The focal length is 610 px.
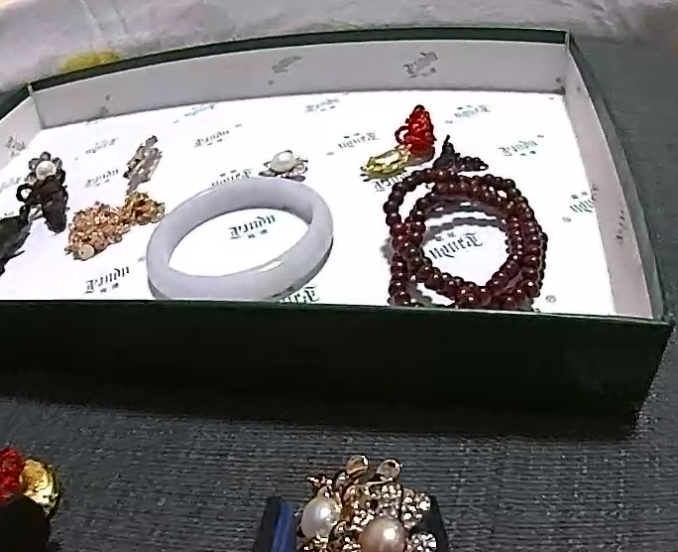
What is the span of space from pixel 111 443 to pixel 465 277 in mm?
121

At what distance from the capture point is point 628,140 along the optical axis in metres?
0.272

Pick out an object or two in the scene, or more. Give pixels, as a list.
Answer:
- pale bangle (241,242)
- gold chain (112,222)
- charm (3,481)

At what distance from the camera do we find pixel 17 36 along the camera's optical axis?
1.862 feet

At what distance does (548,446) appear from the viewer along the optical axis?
0.475 feet

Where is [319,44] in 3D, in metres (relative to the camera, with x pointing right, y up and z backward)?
(-0.011, 0.124, -0.311)

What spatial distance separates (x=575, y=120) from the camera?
0.263 metres

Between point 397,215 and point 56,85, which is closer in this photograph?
point 397,215

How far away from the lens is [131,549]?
137 mm

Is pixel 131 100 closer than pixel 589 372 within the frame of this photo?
No

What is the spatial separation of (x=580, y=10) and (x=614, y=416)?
1.349ft

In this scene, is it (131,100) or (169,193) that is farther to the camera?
(131,100)

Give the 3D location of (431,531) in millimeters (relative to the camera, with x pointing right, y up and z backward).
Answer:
(16, -45, -100)

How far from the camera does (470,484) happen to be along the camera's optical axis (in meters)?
0.140

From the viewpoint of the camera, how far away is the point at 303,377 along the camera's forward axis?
0.159m

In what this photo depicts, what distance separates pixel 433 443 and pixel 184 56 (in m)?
0.271

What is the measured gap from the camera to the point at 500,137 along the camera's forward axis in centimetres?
26.4

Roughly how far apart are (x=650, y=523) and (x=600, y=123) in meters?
0.154
